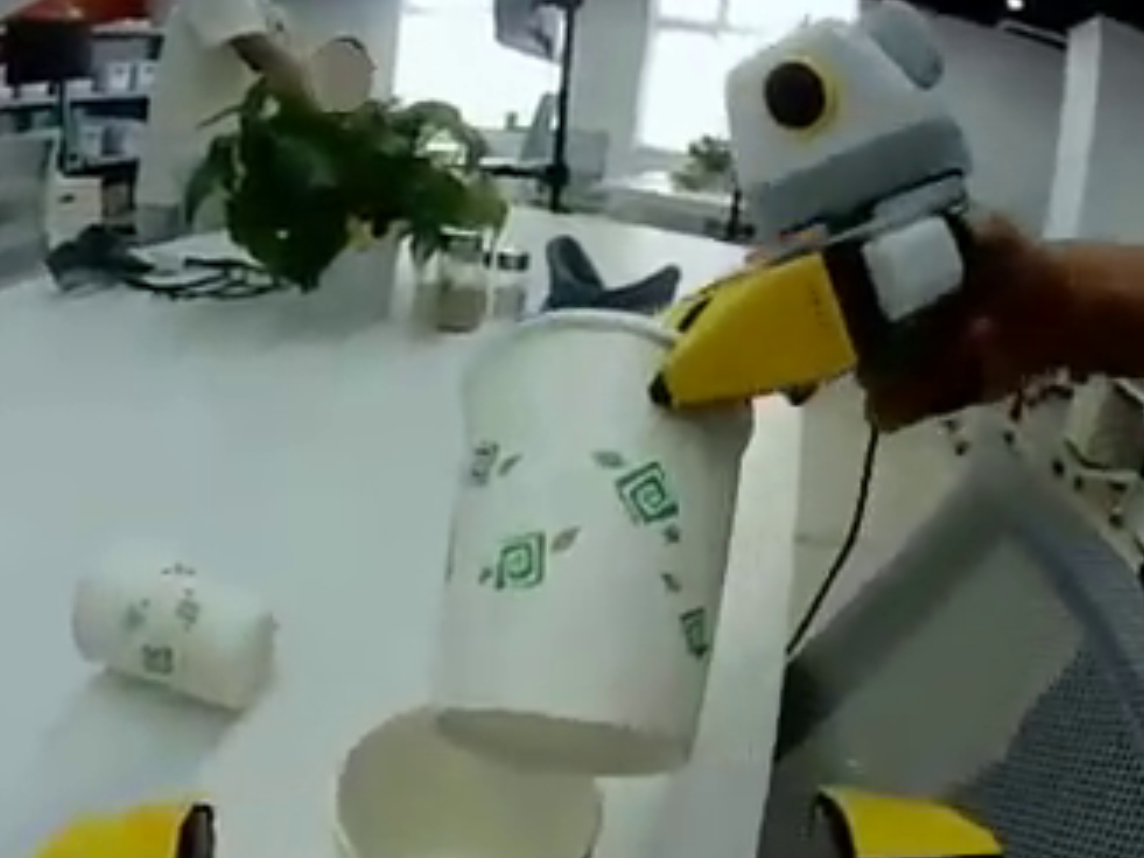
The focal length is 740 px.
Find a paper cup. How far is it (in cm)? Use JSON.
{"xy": [596, 495], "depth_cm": 13.7}
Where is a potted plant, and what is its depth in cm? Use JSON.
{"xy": [316, 183], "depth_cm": 75.1}
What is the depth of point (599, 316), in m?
0.152
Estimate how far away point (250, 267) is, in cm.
112.3
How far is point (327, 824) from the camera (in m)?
0.279
